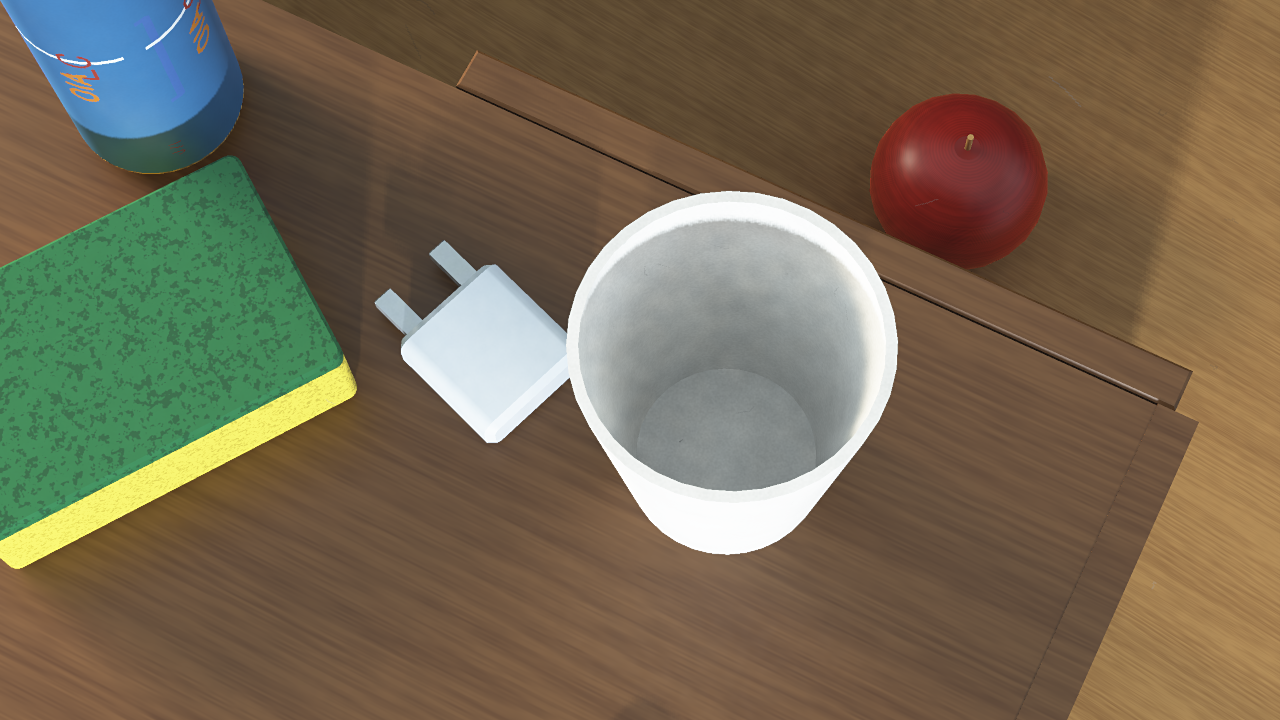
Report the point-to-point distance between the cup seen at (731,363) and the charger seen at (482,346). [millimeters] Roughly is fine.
73 millimeters.
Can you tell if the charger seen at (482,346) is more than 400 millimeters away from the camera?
Yes.
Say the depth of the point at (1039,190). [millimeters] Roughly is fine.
913 millimeters.
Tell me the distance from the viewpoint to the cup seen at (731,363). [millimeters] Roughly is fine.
662 millimeters.
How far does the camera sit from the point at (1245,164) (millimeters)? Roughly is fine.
969 millimeters.
